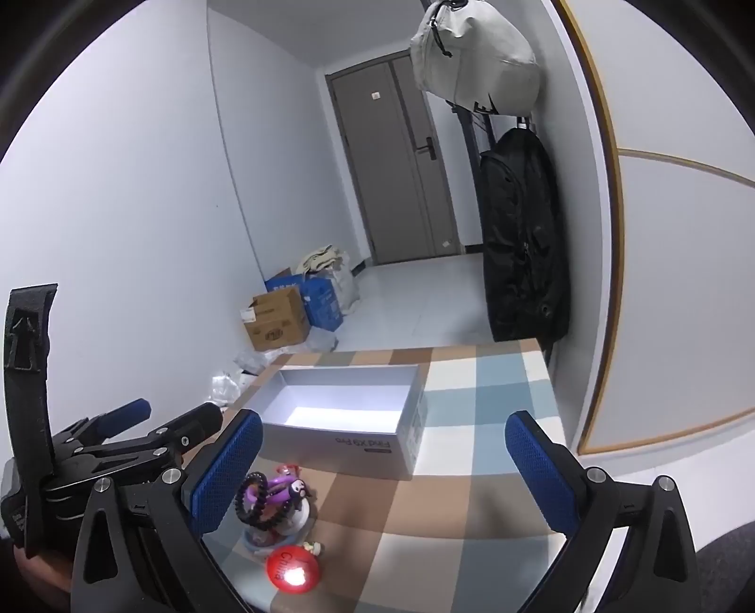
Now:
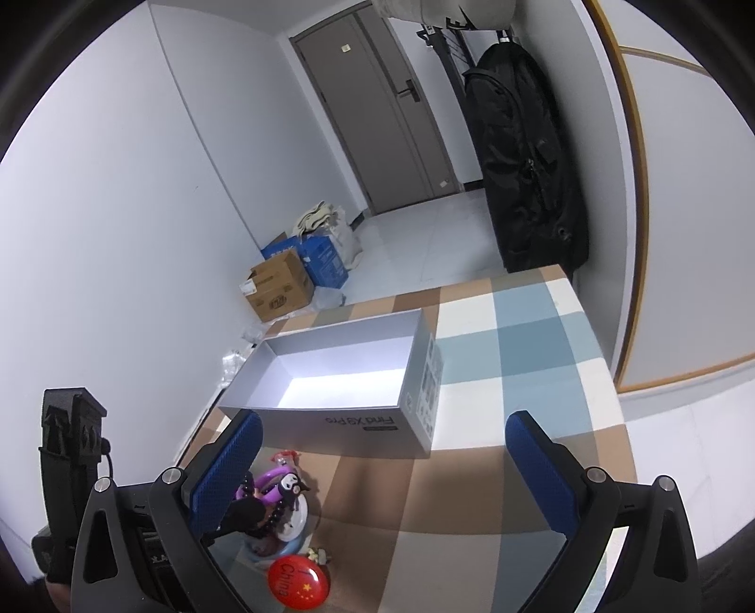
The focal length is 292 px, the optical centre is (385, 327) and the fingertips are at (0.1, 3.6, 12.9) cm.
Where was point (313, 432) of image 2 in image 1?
[317, 450]
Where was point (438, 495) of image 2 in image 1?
[417, 508]
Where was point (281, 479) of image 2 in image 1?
[290, 484]
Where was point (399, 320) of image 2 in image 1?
[399, 371]
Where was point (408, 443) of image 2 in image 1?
[397, 466]
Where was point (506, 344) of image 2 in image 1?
[482, 400]
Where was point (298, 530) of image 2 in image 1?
[298, 527]
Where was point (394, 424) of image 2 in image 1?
[389, 448]
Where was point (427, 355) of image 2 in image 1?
[418, 401]
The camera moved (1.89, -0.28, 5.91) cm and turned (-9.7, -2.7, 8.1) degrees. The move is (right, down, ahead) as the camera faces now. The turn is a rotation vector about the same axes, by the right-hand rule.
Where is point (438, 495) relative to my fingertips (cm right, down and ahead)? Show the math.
Match in image 1: (417, 508)
Lens distortion: too large to triangulate
Estimated depth ≈ 16.1 cm
Right of the camera ≈ 3.4 cm
Down from the camera ≈ 10.6 cm
Offset = (right, down, depth) - fingertips = (3.4, 10.6, 16.1) - (0.1, 3.6, 12.9) = (3.3, 7.0, 3.2) cm
Between the fingers? no
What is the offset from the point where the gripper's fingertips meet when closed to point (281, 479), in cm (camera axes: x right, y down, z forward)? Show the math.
Match in image 1: (290, 484)
Lens distortion: too large to triangulate
Estimated depth ≈ 16.9 cm
Right of the camera ≈ -7.0 cm
Down from the camera ≈ 10.2 cm
Offset = (right, down, depth) - fingertips = (-7.0, 10.2, 16.9) - (0.1, 3.6, 12.9) = (-7.1, 6.6, 4.0) cm
Between the fingers? no
